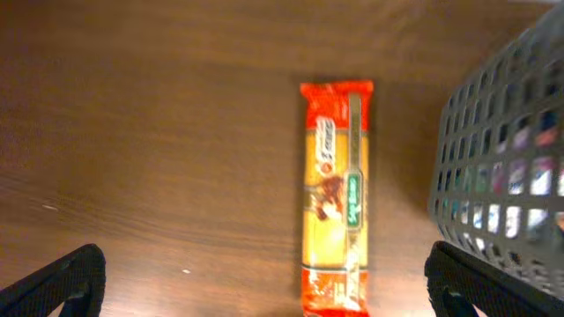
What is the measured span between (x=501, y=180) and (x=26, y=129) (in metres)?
0.598

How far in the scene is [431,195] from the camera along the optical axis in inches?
14.83

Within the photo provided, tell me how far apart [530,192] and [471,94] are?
6.01 inches

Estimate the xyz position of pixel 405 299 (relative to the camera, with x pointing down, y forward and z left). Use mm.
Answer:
(194, 392, -171)

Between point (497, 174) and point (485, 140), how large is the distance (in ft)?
0.137

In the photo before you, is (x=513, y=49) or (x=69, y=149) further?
(x=69, y=149)

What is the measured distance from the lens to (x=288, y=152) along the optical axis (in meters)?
0.413

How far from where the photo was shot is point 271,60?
0.424m

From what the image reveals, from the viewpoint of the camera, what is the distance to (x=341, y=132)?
0.379 metres

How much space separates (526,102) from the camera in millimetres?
215

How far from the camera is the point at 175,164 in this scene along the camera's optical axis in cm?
41.6

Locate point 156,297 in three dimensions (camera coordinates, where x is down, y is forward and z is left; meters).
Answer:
(0.195, 0.402, 0.178)

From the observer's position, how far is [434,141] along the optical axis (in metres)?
0.407

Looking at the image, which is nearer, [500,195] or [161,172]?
[500,195]

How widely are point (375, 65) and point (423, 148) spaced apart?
5.45 inches

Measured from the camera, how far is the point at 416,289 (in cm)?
39.3

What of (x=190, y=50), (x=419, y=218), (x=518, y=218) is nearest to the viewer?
(x=518, y=218)

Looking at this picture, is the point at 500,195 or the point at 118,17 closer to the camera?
the point at 500,195

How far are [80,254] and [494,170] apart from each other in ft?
0.933

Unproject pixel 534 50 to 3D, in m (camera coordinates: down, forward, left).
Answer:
(-0.085, 0.220, -0.196)

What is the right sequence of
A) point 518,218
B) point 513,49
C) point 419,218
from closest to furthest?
point 518,218 < point 513,49 < point 419,218

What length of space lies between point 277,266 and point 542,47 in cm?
36.1

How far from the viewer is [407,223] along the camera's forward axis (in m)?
0.400
